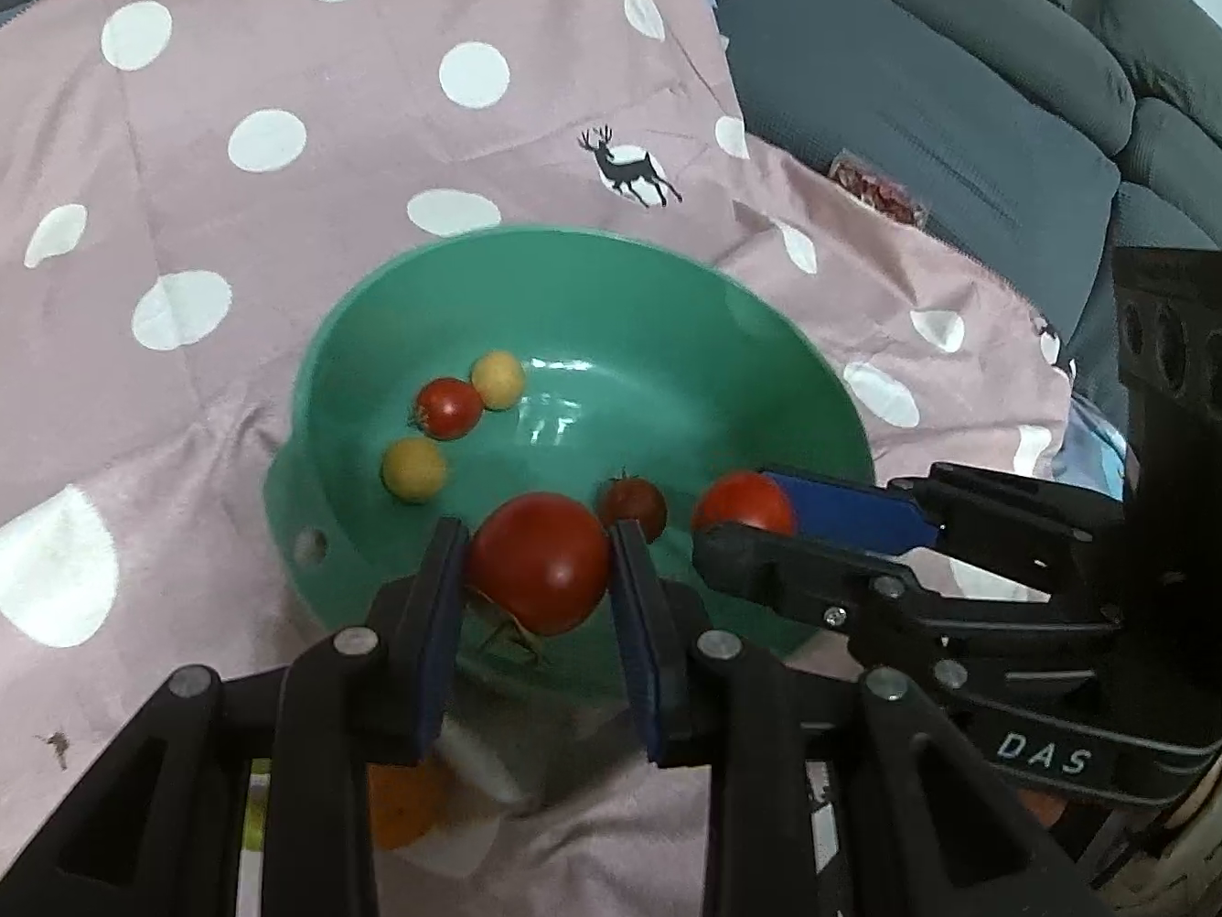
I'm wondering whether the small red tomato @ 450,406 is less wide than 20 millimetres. No.
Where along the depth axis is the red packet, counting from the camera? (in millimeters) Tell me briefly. Approximately 503 millimetres.
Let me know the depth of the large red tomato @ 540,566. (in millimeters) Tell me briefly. Maybe 103 millimetres.
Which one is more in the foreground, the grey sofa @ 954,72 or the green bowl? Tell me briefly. The green bowl is closer to the camera.
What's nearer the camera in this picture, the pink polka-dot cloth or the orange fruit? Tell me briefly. The orange fruit, it seems.
